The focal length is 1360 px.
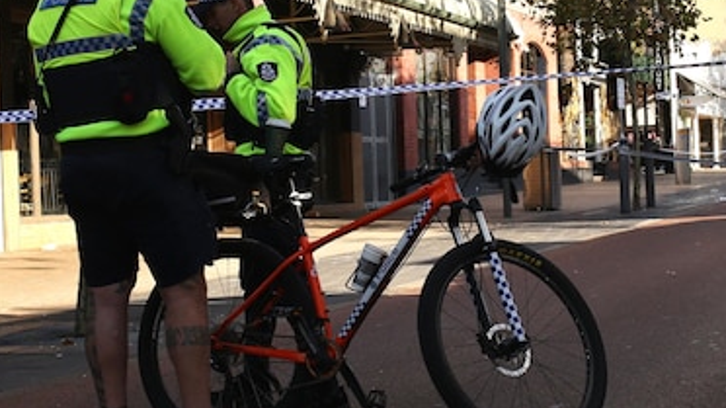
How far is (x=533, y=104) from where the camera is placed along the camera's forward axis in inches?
186

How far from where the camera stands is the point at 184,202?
4.74m

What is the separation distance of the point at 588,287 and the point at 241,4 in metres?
6.01

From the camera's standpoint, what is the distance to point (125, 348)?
16.5 feet

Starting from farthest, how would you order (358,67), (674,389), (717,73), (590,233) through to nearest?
1. (717,73)
2. (358,67)
3. (590,233)
4. (674,389)

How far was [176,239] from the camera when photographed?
187 inches

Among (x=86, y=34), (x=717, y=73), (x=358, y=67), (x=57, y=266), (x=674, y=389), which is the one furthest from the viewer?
(x=717, y=73)

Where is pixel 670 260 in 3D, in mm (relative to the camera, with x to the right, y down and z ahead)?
(2912, 545, 12734)

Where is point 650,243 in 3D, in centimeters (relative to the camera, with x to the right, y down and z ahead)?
(328, 45, 1532)

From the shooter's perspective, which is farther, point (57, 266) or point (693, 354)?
point (57, 266)

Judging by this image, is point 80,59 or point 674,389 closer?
point 80,59

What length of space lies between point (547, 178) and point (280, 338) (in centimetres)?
1992

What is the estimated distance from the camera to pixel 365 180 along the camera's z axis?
92.5 ft

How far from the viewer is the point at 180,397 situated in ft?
16.8

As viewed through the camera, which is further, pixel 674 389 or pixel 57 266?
pixel 57 266

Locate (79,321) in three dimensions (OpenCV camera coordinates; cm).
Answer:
(-186, 77, 944)

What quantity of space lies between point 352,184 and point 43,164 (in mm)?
9490

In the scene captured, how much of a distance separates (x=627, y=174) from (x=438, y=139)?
34.5 ft

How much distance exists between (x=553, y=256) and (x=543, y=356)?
976 centimetres

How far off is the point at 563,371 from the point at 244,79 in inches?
61.4

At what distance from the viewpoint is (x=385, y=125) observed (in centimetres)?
2973

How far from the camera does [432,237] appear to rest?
6034mm

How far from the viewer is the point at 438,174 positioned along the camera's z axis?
4.90m
